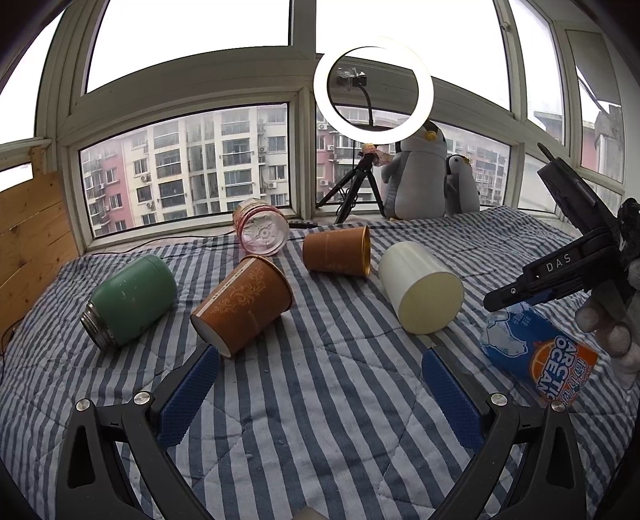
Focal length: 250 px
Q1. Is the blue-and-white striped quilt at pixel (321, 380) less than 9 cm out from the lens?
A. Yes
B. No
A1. B.

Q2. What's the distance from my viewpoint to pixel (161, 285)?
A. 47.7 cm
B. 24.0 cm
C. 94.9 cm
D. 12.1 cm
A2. B.

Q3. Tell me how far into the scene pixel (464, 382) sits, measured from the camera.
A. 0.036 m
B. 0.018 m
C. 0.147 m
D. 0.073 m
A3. D.

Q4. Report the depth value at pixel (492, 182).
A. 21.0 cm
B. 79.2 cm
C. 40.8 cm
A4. B.

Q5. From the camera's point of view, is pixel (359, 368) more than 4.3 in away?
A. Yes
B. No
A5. A.

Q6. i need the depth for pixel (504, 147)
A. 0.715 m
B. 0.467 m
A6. A.

